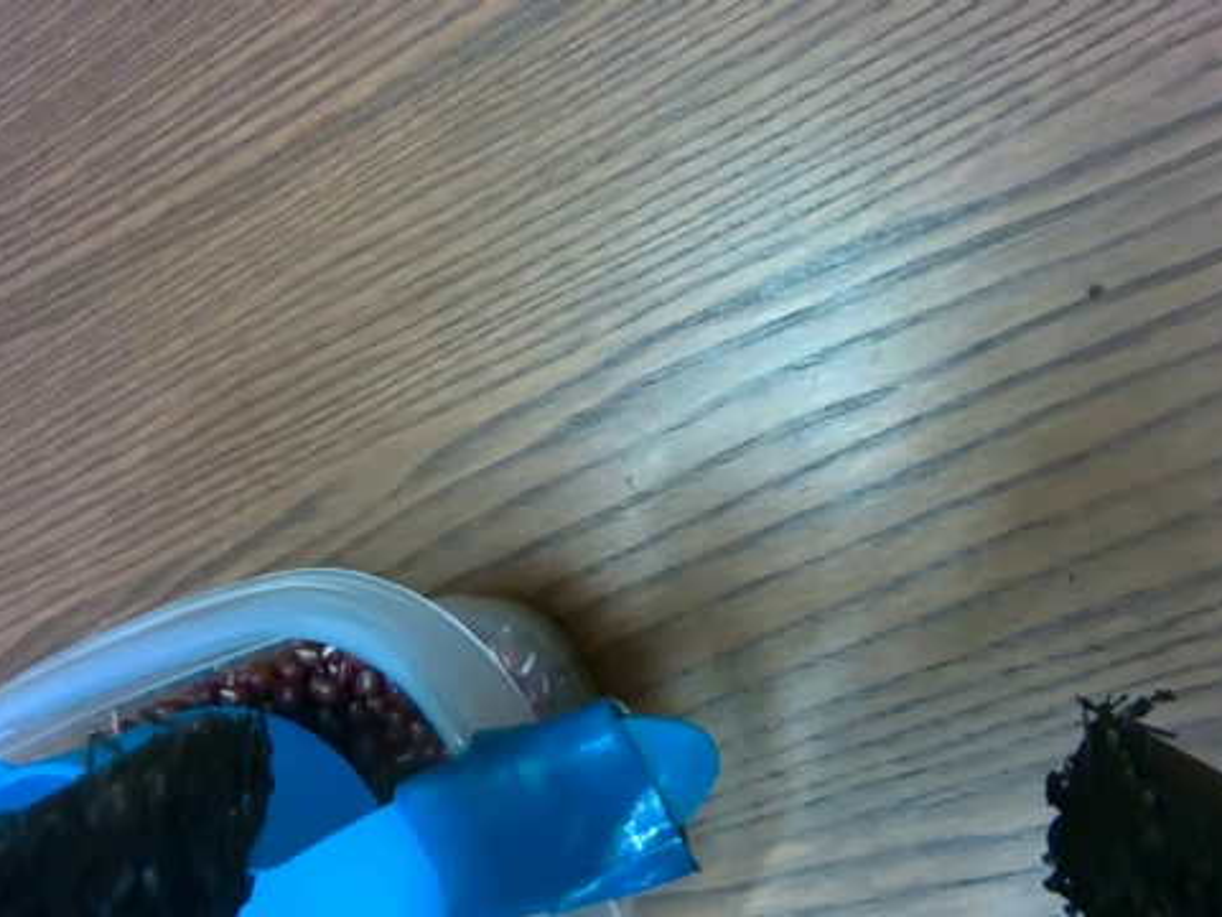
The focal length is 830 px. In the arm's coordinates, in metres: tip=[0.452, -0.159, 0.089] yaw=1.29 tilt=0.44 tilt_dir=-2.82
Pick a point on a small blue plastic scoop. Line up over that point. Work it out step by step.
Small blue plastic scoop: at (533, 829)
Going straight down, the gripper lands at: (785, 582)
Gap right in the picture ≈ -0.023 m
Gap up in the picture ≈ -0.018 m
Picture right, in the arm's axes = (cos(yaw), sin(yaw)) = (cos(1.29), sin(1.29)) = (0.277, 0.961)
Picture up, in the arm's axes = (-sin(yaw), cos(yaw)) = (-0.961, 0.277)
Move = gap right * picture right + gap up * picture up = -0.023 * (0.277, 0.961) + (-0.018) * (-0.961, 0.277) = (0.011, -0.027) m
Target = tip + move = (0.452, -0.159) + (0.011, -0.027) = (0.463, -0.186) m
Length of the move = sqrt(0.011^2 + (-0.027)^2) = 0.029 m
Lined up already (within 0.02 m)? 0.029 >= 0.02, so no
